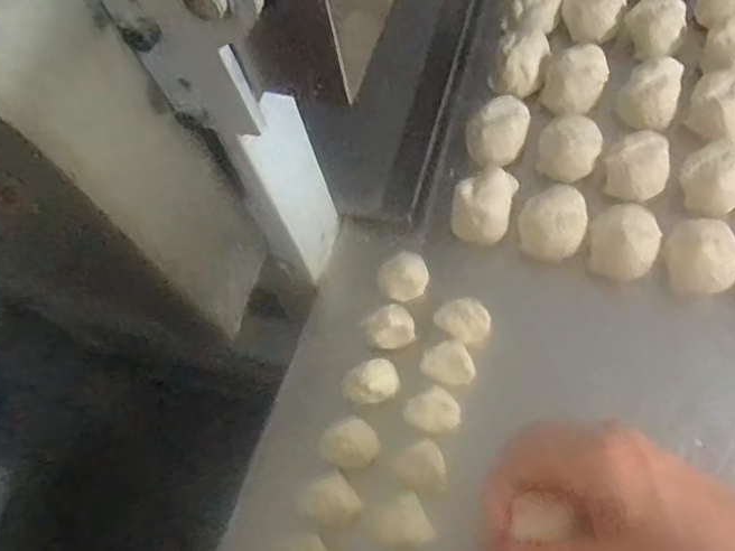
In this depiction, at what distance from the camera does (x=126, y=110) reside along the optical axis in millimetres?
286

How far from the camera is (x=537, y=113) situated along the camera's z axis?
0.542 meters

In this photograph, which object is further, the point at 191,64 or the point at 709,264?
the point at 709,264

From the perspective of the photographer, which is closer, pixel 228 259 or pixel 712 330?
pixel 228 259

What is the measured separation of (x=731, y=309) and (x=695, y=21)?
0.262m

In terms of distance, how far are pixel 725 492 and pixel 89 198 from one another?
29.5 centimetres

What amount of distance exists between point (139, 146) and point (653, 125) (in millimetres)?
385

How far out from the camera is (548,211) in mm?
464

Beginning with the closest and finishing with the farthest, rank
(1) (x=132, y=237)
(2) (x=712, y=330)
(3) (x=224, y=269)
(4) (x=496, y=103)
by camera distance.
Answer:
(1) (x=132, y=237), (3) (x=224, y=269), (2) (x=712, y=330), (4) (x=496, y=103)

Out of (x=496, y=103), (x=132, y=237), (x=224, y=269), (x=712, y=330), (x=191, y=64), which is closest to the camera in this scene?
(x=191, y=64)

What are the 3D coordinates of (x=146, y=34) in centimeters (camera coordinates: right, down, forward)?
(-8.5, -9.3, 26.0)

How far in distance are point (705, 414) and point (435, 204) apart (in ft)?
0.824

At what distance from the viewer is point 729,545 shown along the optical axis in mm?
260

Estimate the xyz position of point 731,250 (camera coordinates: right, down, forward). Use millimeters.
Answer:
(247, -17, 439)

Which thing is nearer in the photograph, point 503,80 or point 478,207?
point 478,207

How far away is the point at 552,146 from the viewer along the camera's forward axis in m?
0.497

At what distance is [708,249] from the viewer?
439mm

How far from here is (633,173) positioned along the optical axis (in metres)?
0.474

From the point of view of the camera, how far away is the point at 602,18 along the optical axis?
54.4cm

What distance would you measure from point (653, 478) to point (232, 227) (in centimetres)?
26.2

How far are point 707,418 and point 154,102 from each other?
1.262 feet

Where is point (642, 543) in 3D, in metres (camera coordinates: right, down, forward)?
(0.114, 0.112, 0.270)

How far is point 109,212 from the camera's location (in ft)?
0.953
